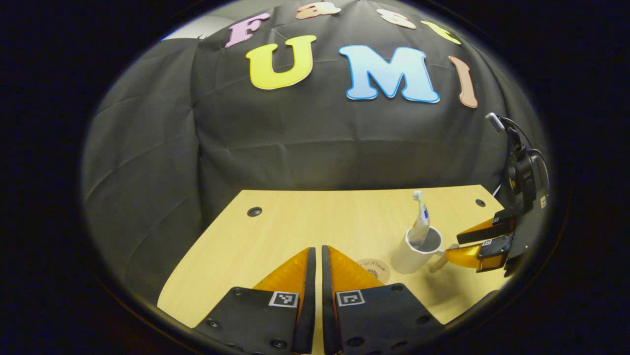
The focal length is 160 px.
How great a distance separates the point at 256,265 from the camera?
28.1 cm

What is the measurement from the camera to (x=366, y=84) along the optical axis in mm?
502

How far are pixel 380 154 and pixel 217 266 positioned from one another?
70.6 centimetres

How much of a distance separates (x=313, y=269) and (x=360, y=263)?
22.8 centimetres

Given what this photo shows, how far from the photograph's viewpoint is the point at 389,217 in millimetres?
396

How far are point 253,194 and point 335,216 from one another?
34.1cm

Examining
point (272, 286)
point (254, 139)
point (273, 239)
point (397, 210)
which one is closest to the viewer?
point (272, 286)

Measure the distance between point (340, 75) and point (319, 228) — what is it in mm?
653

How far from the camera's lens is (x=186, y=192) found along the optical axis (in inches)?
26.81

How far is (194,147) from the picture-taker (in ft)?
2.35

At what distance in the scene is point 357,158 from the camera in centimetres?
63.6

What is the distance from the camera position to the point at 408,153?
570mm

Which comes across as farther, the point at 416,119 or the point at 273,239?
the point at 416,119

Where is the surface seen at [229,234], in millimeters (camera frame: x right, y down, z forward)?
(-243, 178, 371)

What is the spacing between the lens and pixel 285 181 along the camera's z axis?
0.76 meters

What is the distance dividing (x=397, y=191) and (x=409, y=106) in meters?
0.40

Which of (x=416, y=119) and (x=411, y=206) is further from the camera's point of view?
(x=416, y=119)

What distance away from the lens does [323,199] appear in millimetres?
513

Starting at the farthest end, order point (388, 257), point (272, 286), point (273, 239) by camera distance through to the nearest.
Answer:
point (273, 239)
point (388, 257)
point (272, 286)

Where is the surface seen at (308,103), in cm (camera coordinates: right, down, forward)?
(-2.6, -36.3, 58.7)

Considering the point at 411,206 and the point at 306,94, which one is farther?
the point at 306,94

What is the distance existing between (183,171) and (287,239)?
77.1cm

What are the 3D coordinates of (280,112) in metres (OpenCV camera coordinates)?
(-0.152, -0.337, 0.622)
